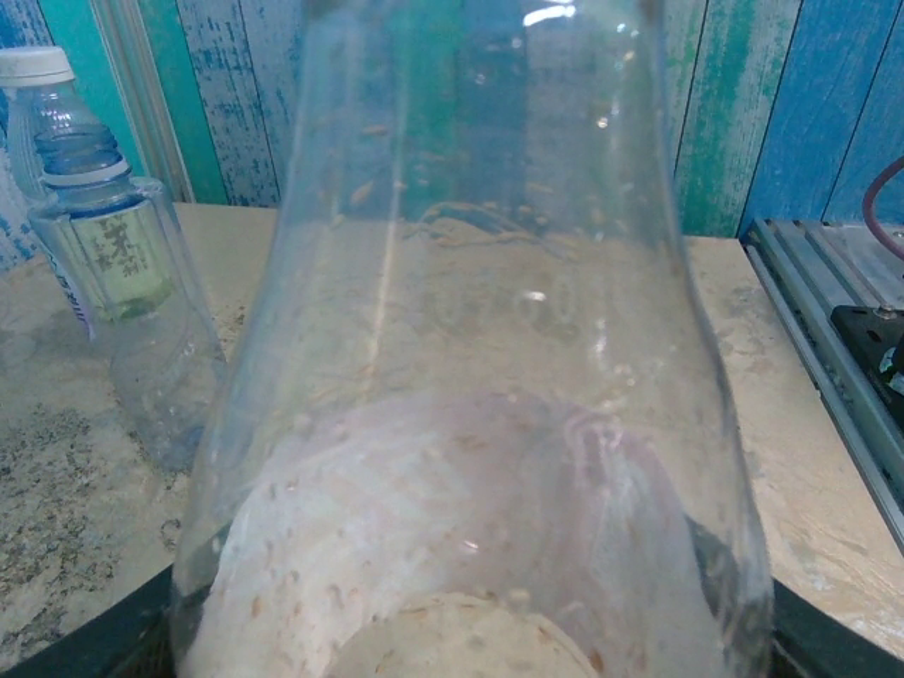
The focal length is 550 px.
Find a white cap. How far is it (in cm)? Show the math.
Position in the image: (31, 64)
Edge pixels: (37, 47), (37, 85)
Apparent size = 85 - 47 = 38 px
Physical size: about 2.1 cm
Distance = focal length * physical size / apparent size = 550 * 2.1 / 38 = 30.4 cm
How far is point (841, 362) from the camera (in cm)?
38.4
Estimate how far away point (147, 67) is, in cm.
65.6
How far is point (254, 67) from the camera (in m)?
0.641
